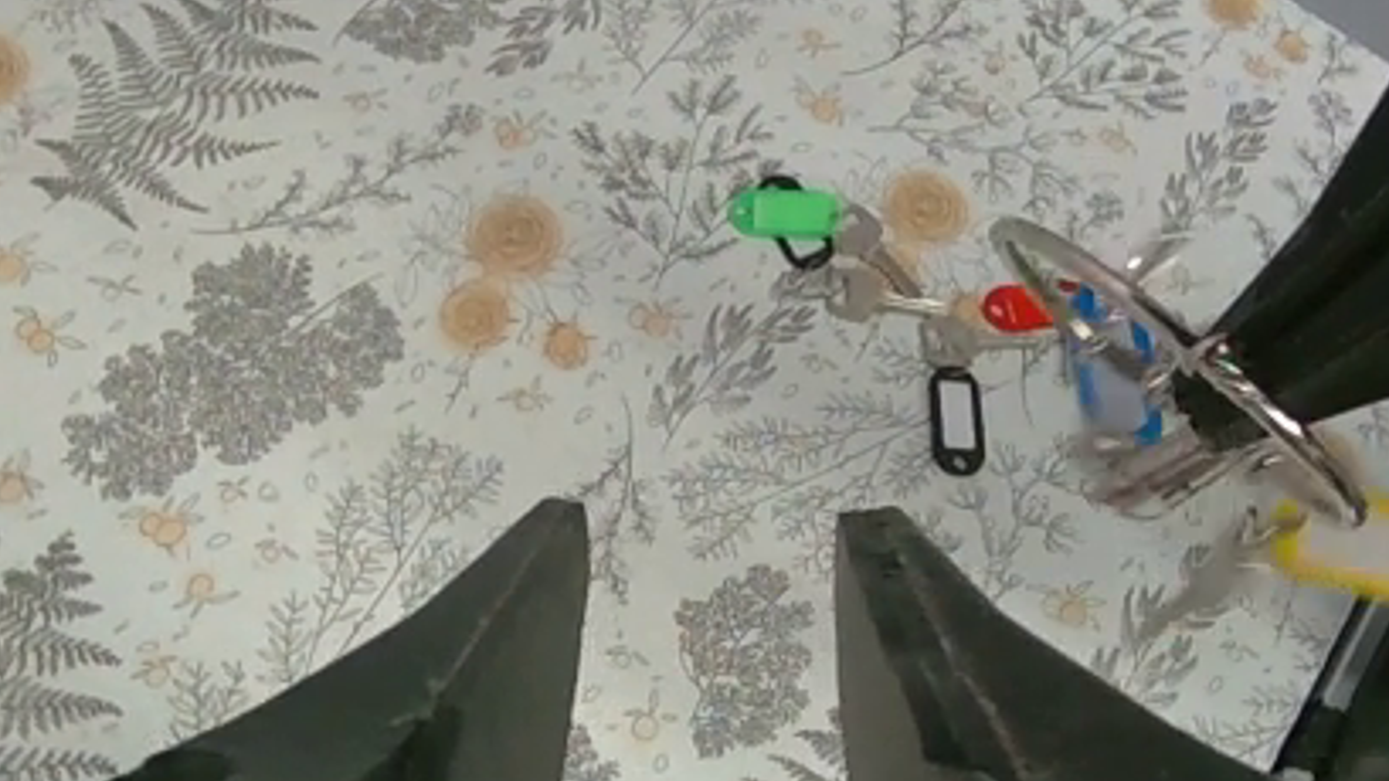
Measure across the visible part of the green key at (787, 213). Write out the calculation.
True size ≈ 4.7 cm
Endpoints: (731, 210), (839, 217)
Size in pixels = √((839 − 731)² + (217 − 210)²) = 108 px
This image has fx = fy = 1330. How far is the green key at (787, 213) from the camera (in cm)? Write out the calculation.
Depth = focal length × true size ÷ size in pixels = 1330 × 4.7 ÷ 108 = 57.9 cm
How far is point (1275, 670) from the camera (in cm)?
52.1
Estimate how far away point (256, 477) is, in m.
0.494
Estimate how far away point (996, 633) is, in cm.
10.3
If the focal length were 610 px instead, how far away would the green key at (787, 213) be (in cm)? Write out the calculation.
Depth = focal length × true size ÷ size in pixels = 610 × 4.7 ÷ 108 = 26.5 cm
